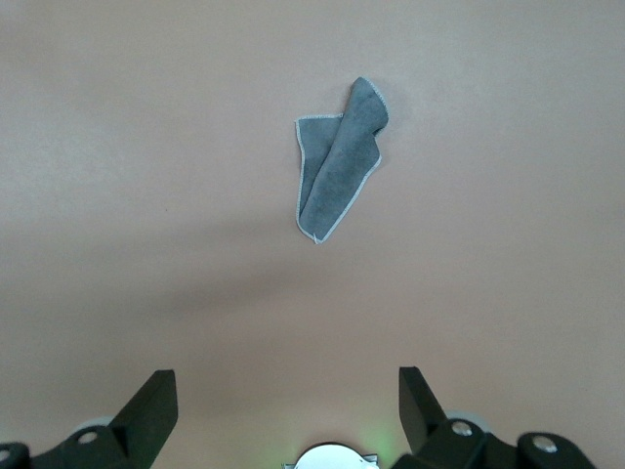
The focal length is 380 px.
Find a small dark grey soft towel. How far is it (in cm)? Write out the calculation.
Position in the image: (337, 144)
Edge pixels: (302, 161), (380, 160)
Span in pixels = √((380 - 302)² + (161 - 160)²) = 78 px
Physical span ≈ 12.4 cm
Distance = focal length · physical span / span in pixels = 380 · 12.4 / 78 = 60.4 cm
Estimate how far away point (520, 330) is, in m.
0.665
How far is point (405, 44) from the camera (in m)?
0.574
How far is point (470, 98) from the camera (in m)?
0.587
